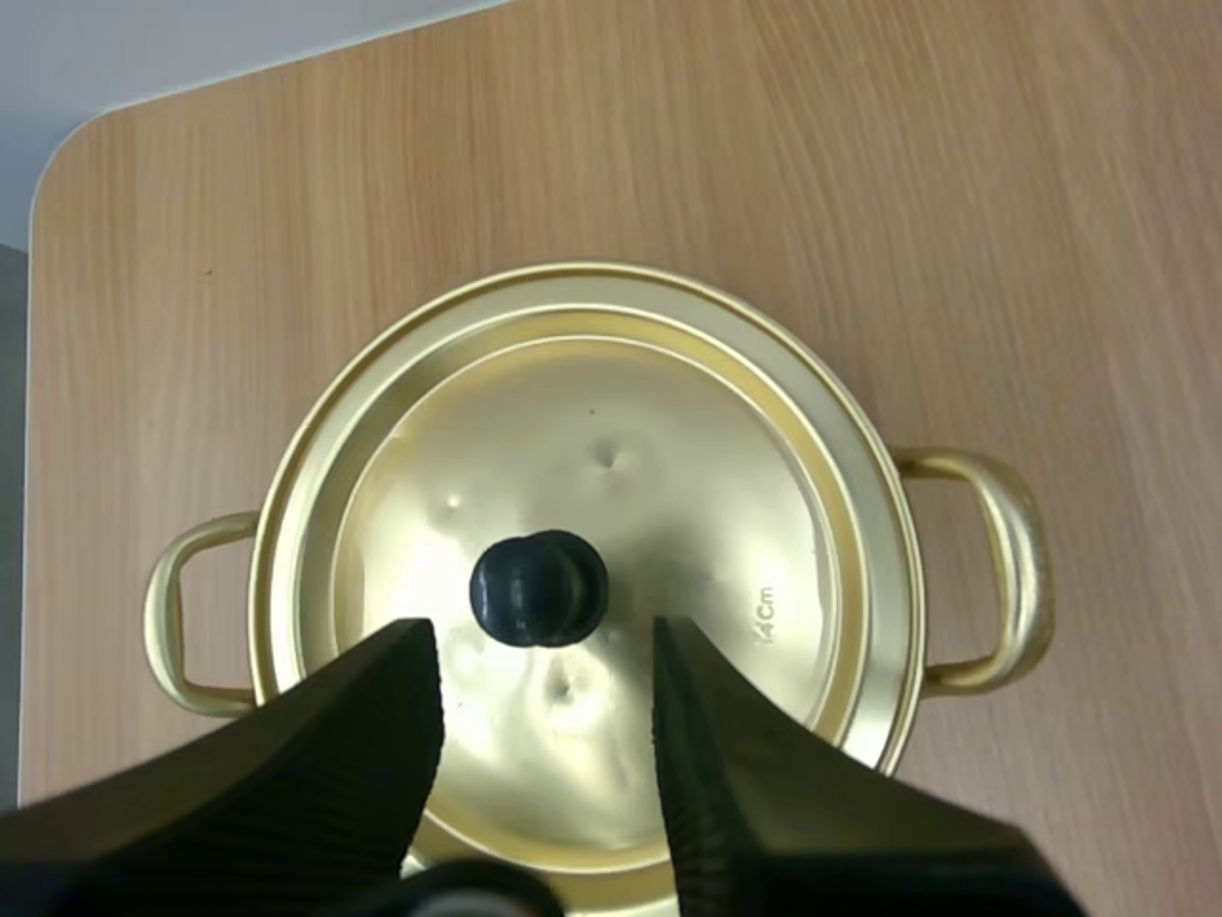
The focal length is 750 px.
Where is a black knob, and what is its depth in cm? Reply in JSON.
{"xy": [537, 583], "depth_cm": 15.8}
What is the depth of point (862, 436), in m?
0.17
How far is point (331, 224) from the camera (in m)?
0.30
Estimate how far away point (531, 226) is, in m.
0.28
